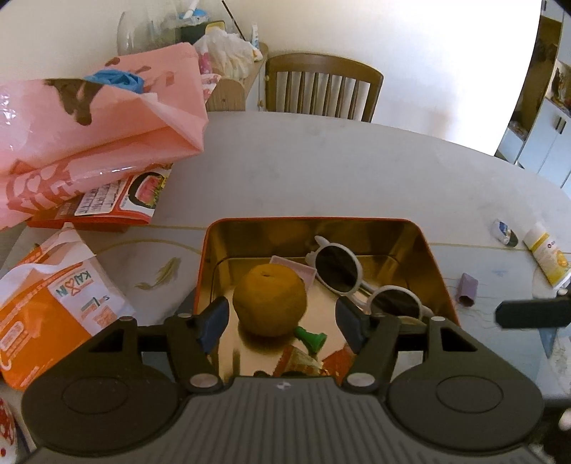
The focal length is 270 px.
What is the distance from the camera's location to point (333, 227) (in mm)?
224

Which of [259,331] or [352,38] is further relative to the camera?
[352,38]

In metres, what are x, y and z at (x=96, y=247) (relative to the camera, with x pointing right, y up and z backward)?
(-0.216, -0.011, -0.254)

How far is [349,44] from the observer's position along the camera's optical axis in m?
0.828

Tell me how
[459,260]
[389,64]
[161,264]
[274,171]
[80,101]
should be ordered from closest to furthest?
[80,101]
[161,264]
[459,260]
[274,171]
[389,64]

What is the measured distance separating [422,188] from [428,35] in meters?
0.933

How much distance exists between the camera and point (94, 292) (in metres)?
0.157

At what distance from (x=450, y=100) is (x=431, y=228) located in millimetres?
1080

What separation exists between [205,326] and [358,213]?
0.822ft

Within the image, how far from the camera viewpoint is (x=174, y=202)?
30.7 centimetres

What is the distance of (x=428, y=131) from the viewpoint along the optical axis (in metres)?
1.089

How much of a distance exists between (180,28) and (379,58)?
77.3 cm

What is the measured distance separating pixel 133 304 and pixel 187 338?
0.172 meters

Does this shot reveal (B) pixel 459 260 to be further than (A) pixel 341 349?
Yes

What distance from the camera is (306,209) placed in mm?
310

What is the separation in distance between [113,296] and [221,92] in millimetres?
438

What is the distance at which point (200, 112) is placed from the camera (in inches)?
8.56

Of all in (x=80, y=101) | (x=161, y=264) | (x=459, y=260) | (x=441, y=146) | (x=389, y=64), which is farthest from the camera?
(x=389, y=64)

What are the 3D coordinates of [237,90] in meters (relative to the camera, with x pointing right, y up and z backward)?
(-0.089, 0.288, -0.459)

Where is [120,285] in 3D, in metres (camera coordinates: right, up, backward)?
(-0.163, -0.047, -0.228)

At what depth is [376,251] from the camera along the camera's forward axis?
9.88 inches

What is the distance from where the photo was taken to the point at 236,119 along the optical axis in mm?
458

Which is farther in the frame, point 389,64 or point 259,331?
point 389,64
